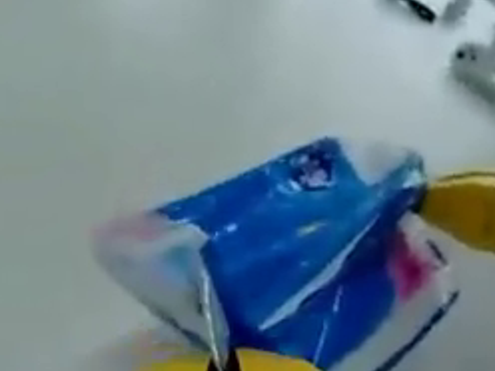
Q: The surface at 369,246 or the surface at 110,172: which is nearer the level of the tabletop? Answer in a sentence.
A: Of the surface at 369,246 and the surface at 110,172, the surface at 110,172 is lower.
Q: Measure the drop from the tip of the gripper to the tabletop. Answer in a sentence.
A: The fingertips are 3.7 inches off the tabletop.
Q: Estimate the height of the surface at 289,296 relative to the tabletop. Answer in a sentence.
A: The surface at 289,296 is 3.8 inches above the tabletop.
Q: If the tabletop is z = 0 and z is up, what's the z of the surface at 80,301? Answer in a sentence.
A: Relative to the tabletop, the height of the surface at 80,301 is 0.0 inches.
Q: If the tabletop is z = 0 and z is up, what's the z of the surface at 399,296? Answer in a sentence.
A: The surface at 399,296 is 3.7 inches above the tabletop.
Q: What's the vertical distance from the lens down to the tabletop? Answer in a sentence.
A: The camera is 8.5 inches above the tabletop.
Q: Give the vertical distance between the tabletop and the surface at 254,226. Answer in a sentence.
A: Relative to the tabletop, the height of the surface at 254,226 is 3.9 inches.
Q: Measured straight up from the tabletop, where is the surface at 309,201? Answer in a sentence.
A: Relative to the tabletop, the height of the surface at 309,201 is 4.1 inches.
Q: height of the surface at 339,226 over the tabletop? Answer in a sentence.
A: Measured up from the tabletop, the surface at 339,226 is at 4.2 inches.
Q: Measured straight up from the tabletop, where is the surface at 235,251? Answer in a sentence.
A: Measured up from the tabletop, the surface at 235,251 is at 3.9 inches.
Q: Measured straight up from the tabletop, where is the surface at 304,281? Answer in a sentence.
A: Relative to the tabletop, the height of the surface at 304,281 is 3.9 inches.
